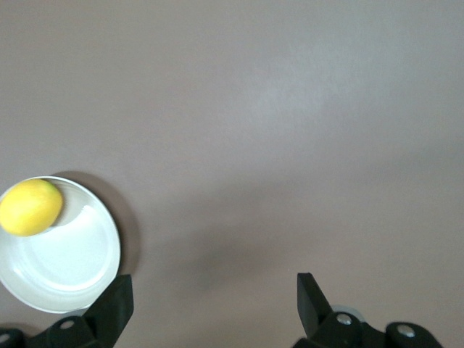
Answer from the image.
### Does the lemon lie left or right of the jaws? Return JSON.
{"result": "left"}

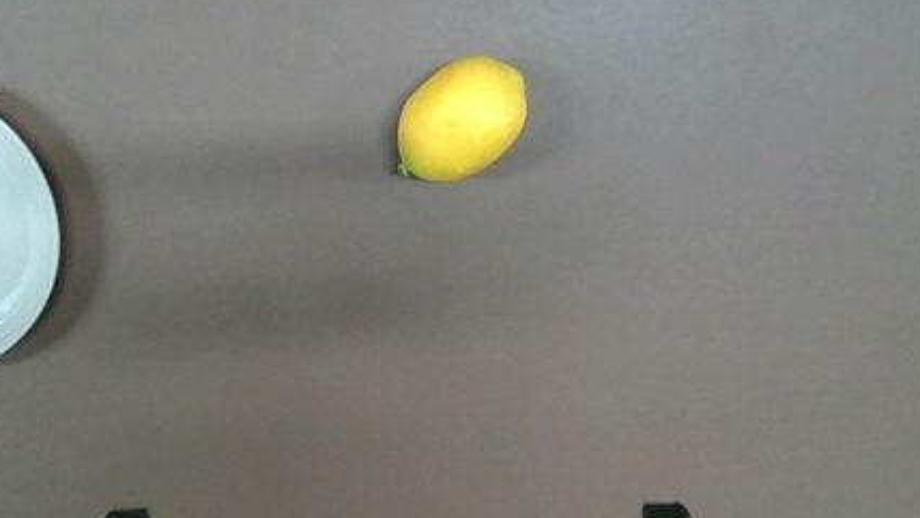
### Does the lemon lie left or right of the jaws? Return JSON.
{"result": "right"}

